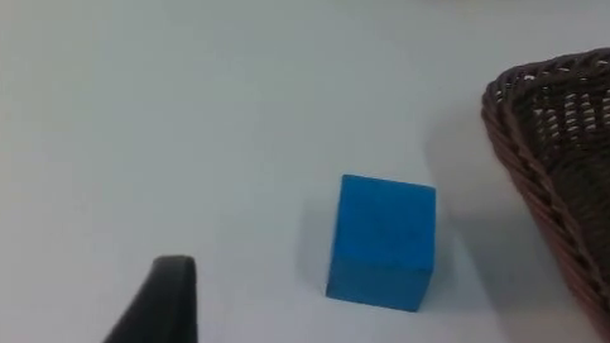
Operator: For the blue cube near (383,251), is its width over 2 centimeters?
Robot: yes
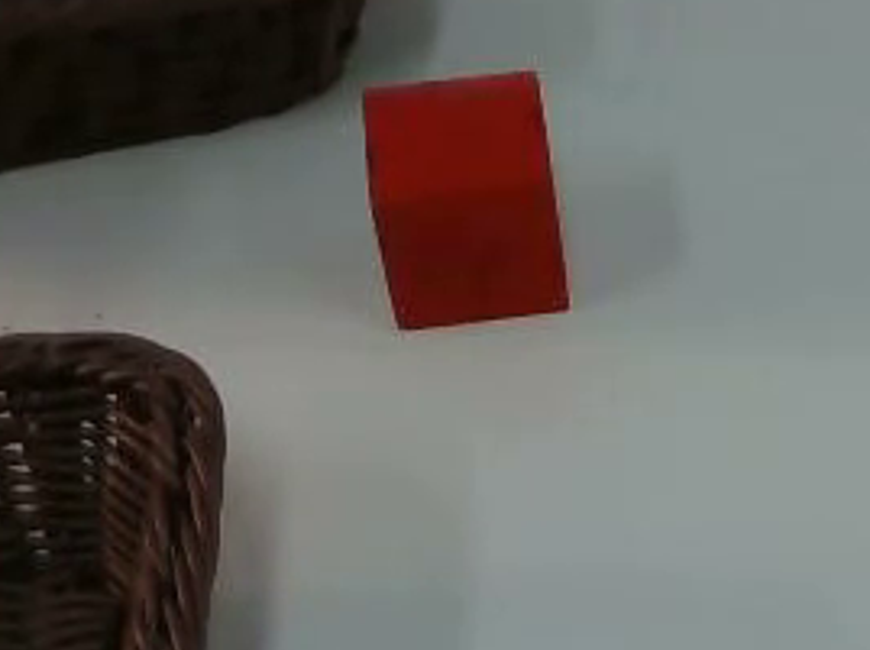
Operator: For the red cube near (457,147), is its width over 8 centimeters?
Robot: no
